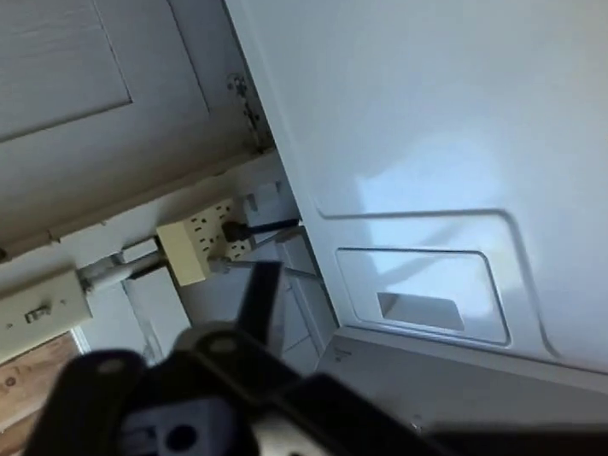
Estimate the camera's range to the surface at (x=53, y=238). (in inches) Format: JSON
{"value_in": 28.5}
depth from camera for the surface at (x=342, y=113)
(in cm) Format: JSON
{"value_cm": 62.1}
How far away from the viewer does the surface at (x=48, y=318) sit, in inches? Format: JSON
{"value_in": 28.1}
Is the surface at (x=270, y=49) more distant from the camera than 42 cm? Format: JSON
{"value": true}
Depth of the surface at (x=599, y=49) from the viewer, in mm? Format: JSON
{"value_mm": 391}
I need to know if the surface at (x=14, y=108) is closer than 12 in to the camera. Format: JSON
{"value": false}
